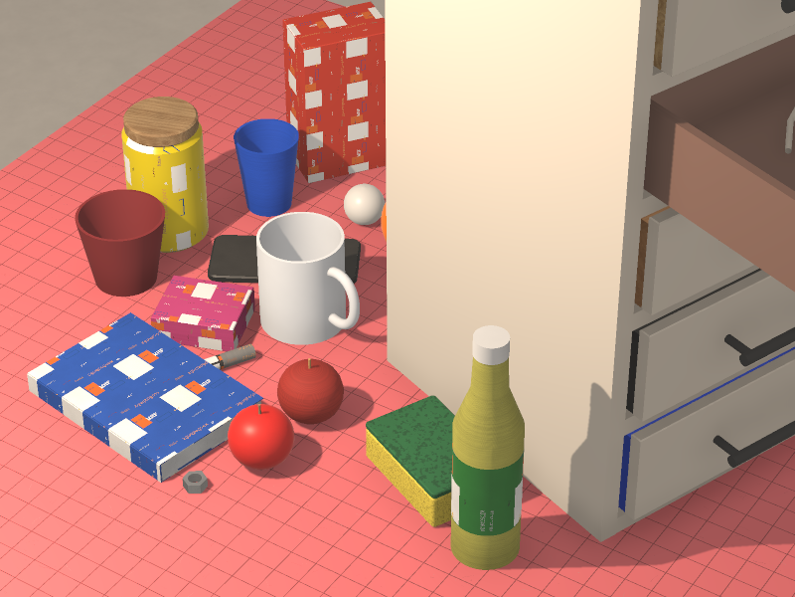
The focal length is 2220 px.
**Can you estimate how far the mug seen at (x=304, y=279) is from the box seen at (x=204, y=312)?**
0.11 meters

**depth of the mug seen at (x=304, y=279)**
2.10 meters

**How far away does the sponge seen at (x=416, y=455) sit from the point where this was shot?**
1.96 meters

